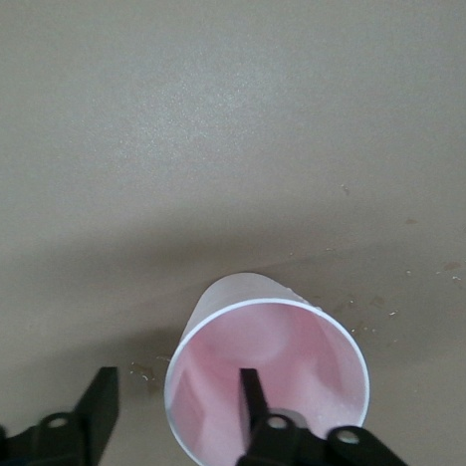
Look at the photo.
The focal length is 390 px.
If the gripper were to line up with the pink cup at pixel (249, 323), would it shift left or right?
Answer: right
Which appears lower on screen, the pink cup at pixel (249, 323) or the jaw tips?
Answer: The jaw tips are lower in the photo.
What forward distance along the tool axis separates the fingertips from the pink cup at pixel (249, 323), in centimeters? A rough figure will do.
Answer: Still 6cm.
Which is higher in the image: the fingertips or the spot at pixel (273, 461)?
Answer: In the image, the fingertips appear higher than the spot at pixel (273, 461).
